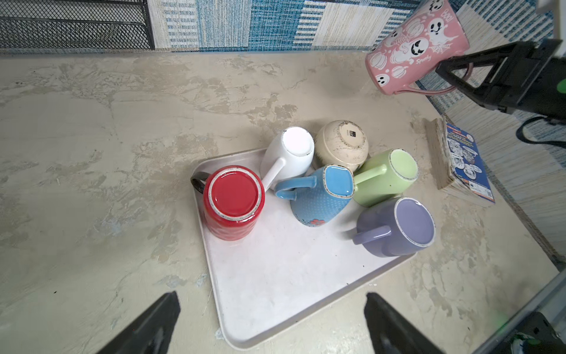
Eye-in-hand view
Q: If the red mug at (233, 192) were shoved straight toward the lavender mug at (396, 225), which way would it slide in the camera's view, right or left?
A: Right.
Q: If you extend the line from the pale green ceramic mug at (388, 172) through the red mug at (233, 192) beyond the red mug at (233, 192), does it keep heading right or left horizontally?
A: Left.
